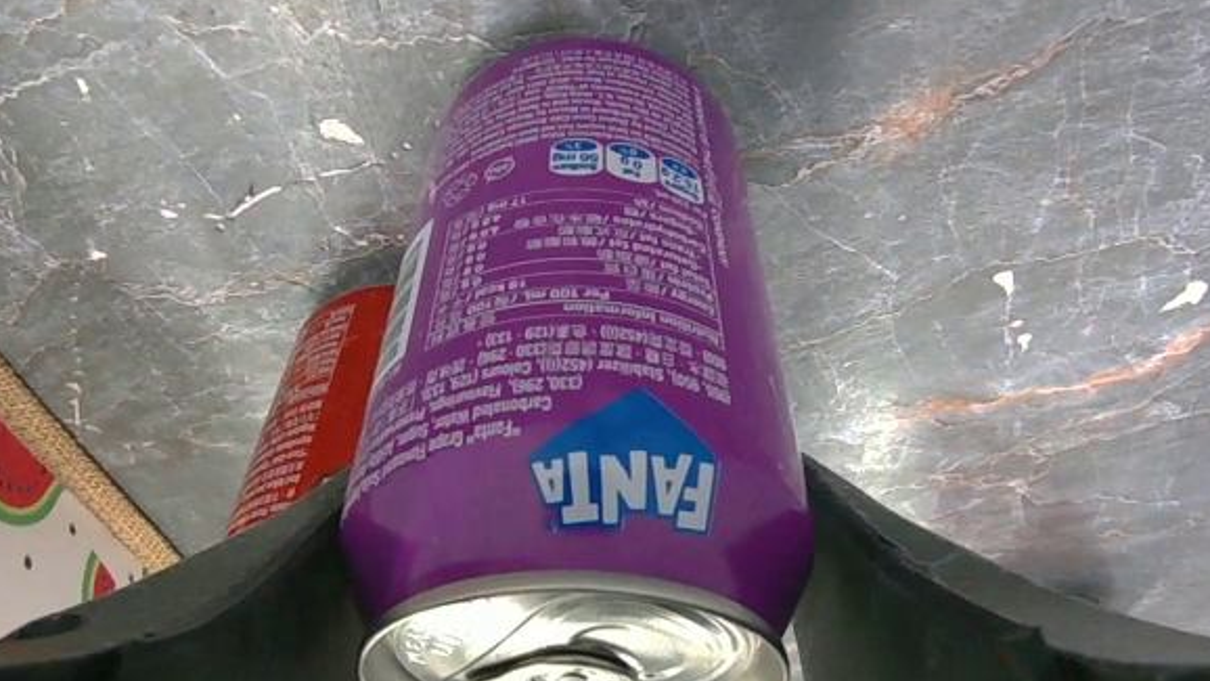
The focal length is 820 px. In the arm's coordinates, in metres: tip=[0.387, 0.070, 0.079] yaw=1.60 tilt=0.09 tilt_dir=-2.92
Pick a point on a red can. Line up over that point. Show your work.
Red can: at (319, 401)
Spot straight below the gripper: (586, 480)
Offset right in the picture ≈ -0.057 m
Offset up in the picture ≈ -0.007 m, ignoring height (the point only appears above the landing spot because of the viewpoint)
Picture right, in the arm's axes = (cos(yaw), sin(yaw)) = (cos(1.60), sin(1.60)) = (-0.029, 1.000)
Picture up, in the arm's axes = (-sin(yaw), cos(yaw)) = (-1.000, -0.029)
Move = offset right * picture right + offset up * picture up = -0.057 * (-0.029, 1.000) + (-0.007) * (-1.000, -0.029) = (0.009, -0.057) m
Goal = tip + move = (0.387, 0.070) + (0.009, -0.057) = (0.396, 0.013) m
Distance to move = sqrt(0.009^2 + (-0.057)^2) = 0.058 m
Lined up to begin with (within 0.02 m)? 0.058 >= 0.02, so no
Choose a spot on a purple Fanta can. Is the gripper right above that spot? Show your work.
Purple Fanta can: at (580, 522)
Spot straight below the gripper: (586, 480)
Offset right in the picture ≈ 0.000 m
Offset up in the picture ≈ 0.046 m, ignoring height (the point only appears below the landing spot because of the viewpoint)
Picture right, in the arm's axes = (cos(yaw), sin(yaw)) = (cos(1.60), sin(1.60)) = (-0.029, 1.000)
Picture up, in the arm's axes = (-sin(yaw), cos(yaw)) = (-1.000, -0.029)
Move = offset right * picture right + offset up * picture up = 0.000 * (-0.029, 1.000) + 0.046 * (-1.000, -0.029) = (-0.046, -0.001) m
Goal = tip + move = (0.387, 0.070) + (-0.046, -0.001) = (0.341, 0.069) m
Distance to move = sqrt((-0.046)^2 + (-0.001)^2) = 0.046 m
Lined up (within 0.02 m)? 0.046 >= 0.02, so no
